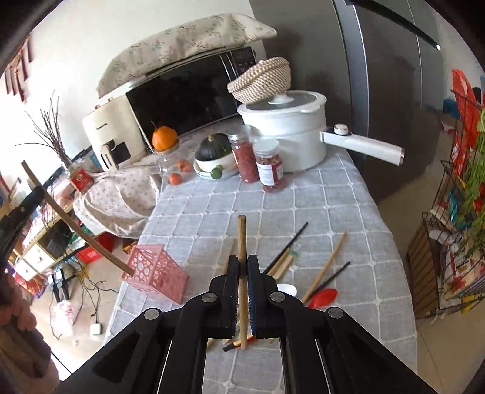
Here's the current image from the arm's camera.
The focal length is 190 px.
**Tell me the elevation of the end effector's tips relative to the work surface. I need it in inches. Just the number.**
7

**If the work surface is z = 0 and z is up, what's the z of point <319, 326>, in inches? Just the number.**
8

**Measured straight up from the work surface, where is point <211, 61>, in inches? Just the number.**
13

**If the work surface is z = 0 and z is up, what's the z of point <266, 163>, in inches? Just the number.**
3

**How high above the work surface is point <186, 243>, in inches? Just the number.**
0

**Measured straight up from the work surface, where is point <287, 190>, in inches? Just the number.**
0

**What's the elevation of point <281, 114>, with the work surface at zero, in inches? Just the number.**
7

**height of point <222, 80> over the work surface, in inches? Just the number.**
10

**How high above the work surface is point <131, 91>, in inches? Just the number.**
14

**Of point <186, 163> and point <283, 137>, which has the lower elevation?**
point <186, 163>

